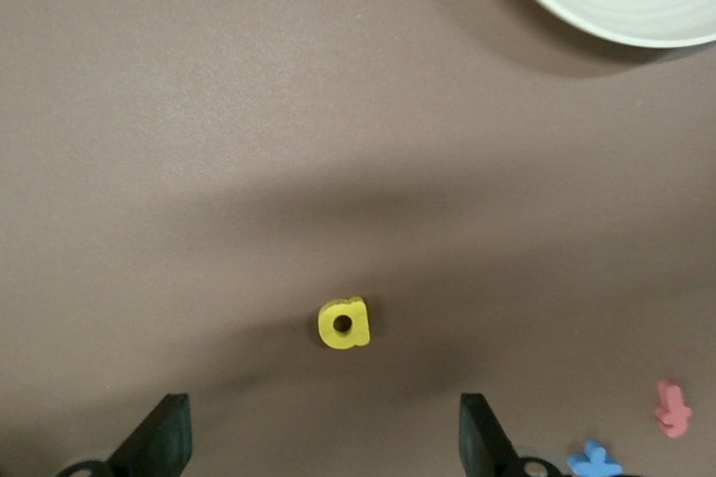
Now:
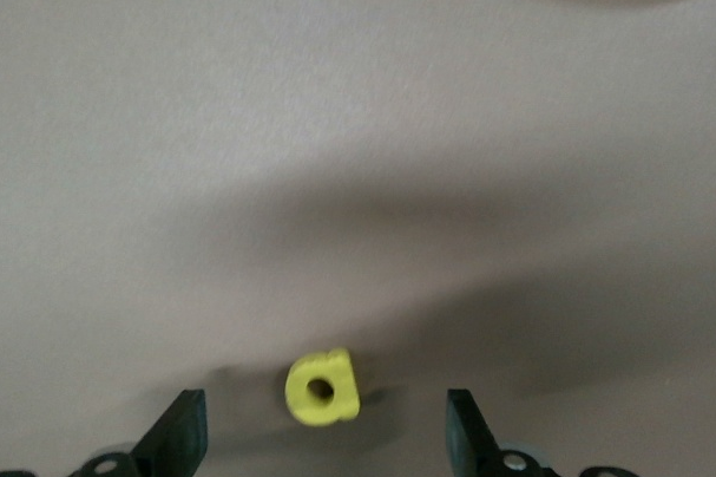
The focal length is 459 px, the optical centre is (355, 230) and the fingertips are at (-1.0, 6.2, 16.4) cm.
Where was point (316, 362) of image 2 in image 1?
[341, 305]
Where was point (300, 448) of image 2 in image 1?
[328, 365]
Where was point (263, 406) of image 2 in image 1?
[299, 337]
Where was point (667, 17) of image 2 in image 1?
[593, 85]
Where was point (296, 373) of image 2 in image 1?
[326, 312]
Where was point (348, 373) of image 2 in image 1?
[363, 313]
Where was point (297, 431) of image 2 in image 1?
[325, 353]
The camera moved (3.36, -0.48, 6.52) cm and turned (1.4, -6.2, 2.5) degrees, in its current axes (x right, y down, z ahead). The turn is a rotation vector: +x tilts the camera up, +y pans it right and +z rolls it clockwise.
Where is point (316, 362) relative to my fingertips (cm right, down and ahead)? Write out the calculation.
Same point in image 1: (341, 305)
Lens distortion: small
Corrected for the turn = (341, 305) rotated by (-1.4, 6.2, -2.5) degrees = (394, 316)
Disparity in x = 394 - 316 = 78 px
Pixels from centre = 394 - 355 = 39 px
Depth = (focal length * move right - pixels from centre * move ahead) / disparity = (459 * 3.36 - 39 * 6.52) / 78 = (1542.24 - 254.28) / 78 = 1287.96 / 78 = 16.5 cm
Right of the camera = (x - centre x) * depth / focal length = (316 - 355) * 16.5 / 459 = -1.4 cm
Down from the camera = (y - centre y) * depth / focal length = (362 - 230) * 16.5 / 459 = 4.7 cm
From the fingertips = (right, down, depth) - fingertips = (-1.4, 4.7, 16.5) - (-1.0, 6.2, 16.4) = (-0.4, -1.5, 0.1) cm
Would the fingertips close on that exact spot? maybe
